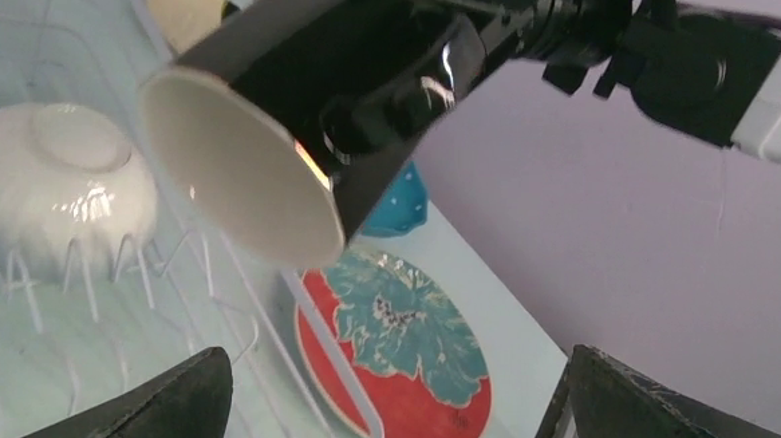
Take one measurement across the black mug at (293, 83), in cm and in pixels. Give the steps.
True span ≈ 7.1 cm
Opposite edges: (220, 26), (400, 168)
Apparent span = √((400 − 220)² + (168 − 26)²) = 229 px
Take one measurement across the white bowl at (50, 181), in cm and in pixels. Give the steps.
True span ≈ 9.9 cm
Opposite edges: (50, 105), (50, 279)
Apparent span = 279 − 105 = 174 px
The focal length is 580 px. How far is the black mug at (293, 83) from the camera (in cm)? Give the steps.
Distance from the camera = focal length × true span ÷ apparent span = 580 × 7.1 ÷ 229 = 18.0 cm
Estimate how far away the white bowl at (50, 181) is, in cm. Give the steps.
Distance from the camera = focal length × true span ÷ apparent span = 580 × 9.9 ÷ 174 = 33.0 cm
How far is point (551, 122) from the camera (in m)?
0.69
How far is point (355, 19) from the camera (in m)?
0.18
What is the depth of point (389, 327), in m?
0.54
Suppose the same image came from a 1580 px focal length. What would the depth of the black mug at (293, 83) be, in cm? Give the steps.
Distance from the camera = focal length × true span ÷ apparent span = 1580 × 7.1 ÷ 229 = 49.0 cm
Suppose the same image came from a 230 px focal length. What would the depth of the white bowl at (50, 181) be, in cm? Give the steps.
Distance from the camera = focal length × true span ÷ apparent span = 230 × 9.9 ÷ 174 = 13.1 cm
